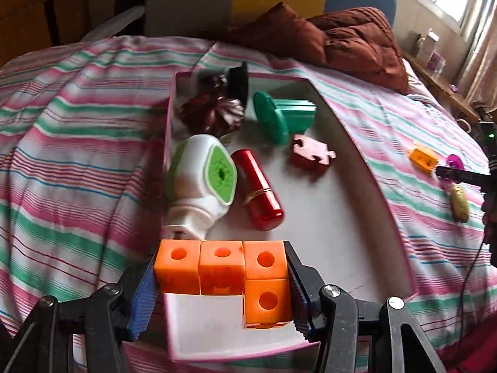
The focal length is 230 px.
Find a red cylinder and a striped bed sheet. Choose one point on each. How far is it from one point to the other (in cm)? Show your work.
Red cylinder: at (264, 210), depth: about 16.9 cm
Striped bed sheet: at (56, 147), depth: about 22.9 cm
Gap across the image: about 24.2 cm
Depth gap = 22.9 - 16.9 = 6.0 cm
Total distance = sqrt(gap across the image^2 + depth gap^2) = sqrt(24.2^2 + 6.0^2) = 24.9 cm
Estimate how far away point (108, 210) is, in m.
0.18
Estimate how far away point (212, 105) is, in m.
0.21
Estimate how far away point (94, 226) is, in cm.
17.0
